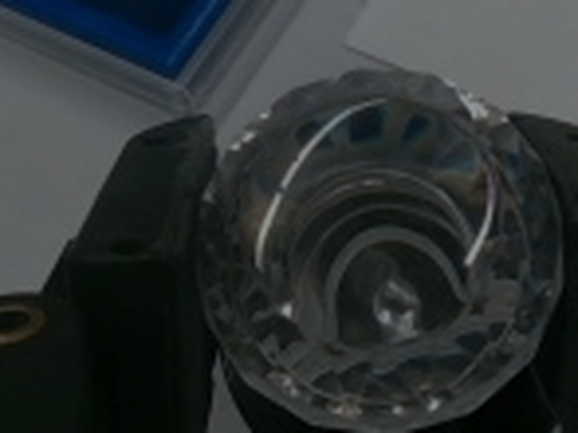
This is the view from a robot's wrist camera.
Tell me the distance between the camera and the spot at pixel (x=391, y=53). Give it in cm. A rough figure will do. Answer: about 20 cm
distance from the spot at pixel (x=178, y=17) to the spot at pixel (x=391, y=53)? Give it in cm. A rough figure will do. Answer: about 5 cm
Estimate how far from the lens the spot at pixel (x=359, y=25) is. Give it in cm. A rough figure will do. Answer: about 21 cm
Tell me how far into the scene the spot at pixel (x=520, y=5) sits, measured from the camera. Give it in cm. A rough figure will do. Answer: about 20 cm
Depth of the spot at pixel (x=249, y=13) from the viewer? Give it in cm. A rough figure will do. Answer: about 21 cm
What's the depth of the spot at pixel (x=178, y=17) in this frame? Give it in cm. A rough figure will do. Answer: about 20 cm
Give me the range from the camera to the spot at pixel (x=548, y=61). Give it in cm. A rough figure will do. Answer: about 20 cm
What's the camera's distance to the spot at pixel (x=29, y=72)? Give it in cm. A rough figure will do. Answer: about 22 cm
